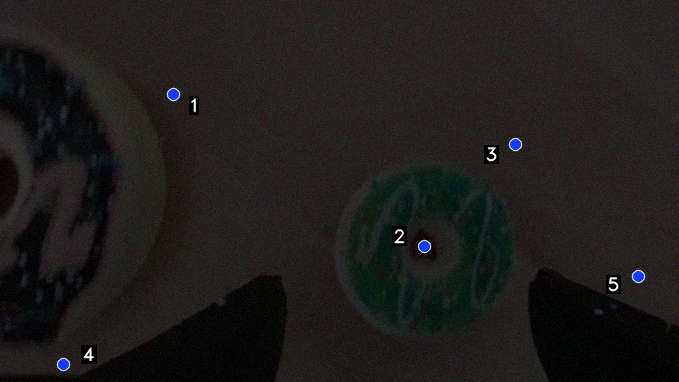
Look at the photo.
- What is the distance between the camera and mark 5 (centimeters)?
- 13.0 cm
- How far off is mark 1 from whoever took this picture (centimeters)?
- 13.7 cm
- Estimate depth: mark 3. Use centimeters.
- 13.4 cm
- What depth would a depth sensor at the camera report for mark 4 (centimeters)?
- 13.2 cm
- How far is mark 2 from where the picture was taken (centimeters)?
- 12.0 cm
